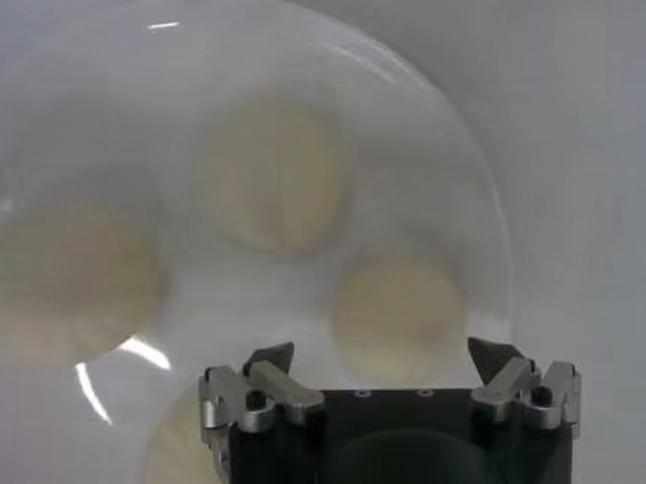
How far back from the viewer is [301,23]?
0.751 feet

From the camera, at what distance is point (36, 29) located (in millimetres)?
236

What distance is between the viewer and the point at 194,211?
0.801 feet

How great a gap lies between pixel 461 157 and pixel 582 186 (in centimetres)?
10.1

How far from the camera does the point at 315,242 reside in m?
0.253

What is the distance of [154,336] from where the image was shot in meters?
0.246

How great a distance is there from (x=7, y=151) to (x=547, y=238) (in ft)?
1.014

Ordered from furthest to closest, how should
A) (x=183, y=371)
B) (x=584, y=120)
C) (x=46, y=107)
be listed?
(x=584, y=120)
(x=183, y=371)
(x=46, y=107)

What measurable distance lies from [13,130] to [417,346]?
0.241m

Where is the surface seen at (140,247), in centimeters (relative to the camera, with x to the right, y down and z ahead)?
(-9.7, 0.3, 24.1)

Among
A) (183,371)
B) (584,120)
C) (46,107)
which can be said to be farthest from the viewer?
(584,120)

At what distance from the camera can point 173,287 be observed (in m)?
0.245

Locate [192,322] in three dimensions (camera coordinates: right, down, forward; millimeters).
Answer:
(-72, 45, 248)

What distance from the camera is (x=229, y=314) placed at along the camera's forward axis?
0.250 metres

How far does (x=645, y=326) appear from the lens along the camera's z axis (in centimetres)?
28.8

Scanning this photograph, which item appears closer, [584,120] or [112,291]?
[112,291]

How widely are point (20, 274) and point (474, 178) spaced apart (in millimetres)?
246

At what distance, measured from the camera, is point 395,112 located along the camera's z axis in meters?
0.241

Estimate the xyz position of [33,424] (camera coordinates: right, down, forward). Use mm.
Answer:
(-151, 95, 238)

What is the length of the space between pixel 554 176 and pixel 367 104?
0.136 m

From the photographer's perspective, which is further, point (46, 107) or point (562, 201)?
point (562, 201)

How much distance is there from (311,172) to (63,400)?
0.180 metres

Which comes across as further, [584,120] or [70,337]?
[584,120]
